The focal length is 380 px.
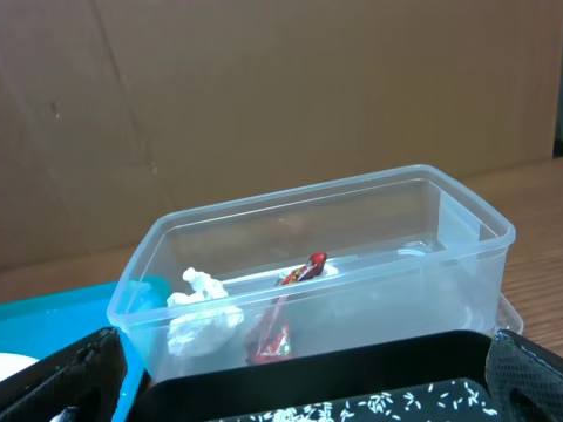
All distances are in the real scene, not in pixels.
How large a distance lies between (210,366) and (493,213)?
0.256 metres

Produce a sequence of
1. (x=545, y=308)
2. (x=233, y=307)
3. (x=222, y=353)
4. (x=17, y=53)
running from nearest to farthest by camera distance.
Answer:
(x=233, y=307), (x=222, y=353), (x=545, y=308), (x=17, y=53)

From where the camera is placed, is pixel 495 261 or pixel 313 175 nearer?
pixel 495 261

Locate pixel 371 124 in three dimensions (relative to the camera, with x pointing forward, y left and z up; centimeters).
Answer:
(58.7, -14.1, 13.5)

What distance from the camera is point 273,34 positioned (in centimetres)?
52.5

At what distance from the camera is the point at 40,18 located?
501 millimetres

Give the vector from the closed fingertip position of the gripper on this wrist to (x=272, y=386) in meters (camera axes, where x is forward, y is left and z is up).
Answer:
(0.194, 0.012, -0.098)

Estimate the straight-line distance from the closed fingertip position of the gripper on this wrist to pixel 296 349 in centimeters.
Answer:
21.2

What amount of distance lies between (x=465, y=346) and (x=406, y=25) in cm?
45.1

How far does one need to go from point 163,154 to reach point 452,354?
47.5 cm

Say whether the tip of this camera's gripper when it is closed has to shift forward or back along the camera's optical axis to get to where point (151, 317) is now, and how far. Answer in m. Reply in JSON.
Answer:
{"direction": "forward", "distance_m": 0.175}

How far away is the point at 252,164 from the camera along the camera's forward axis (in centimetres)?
60.2

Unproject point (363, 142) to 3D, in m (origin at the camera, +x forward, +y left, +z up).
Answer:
(0.598, -0.130, 0.109)

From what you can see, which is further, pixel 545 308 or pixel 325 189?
pixel 325 189

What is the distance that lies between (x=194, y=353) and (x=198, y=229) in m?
0.170

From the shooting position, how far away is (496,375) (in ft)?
0.288

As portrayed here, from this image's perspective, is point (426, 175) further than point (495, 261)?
Yes

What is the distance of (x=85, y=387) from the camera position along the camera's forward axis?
0.268ft

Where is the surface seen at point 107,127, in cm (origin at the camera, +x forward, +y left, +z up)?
(56.4, 25.1, 12.1)

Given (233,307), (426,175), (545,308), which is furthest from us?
(426,175)

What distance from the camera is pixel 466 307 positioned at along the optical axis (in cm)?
29.0

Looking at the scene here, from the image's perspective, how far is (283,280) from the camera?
39.0 centimetres

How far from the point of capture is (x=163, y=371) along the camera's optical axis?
0.300 meters

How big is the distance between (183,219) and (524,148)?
56.9 centimetres

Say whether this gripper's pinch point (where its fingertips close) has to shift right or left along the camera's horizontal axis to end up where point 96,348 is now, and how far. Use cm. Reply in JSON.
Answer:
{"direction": "left", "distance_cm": 4.6}

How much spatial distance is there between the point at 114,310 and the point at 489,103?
59.8 centimetres

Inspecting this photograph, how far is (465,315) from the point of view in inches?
11.53
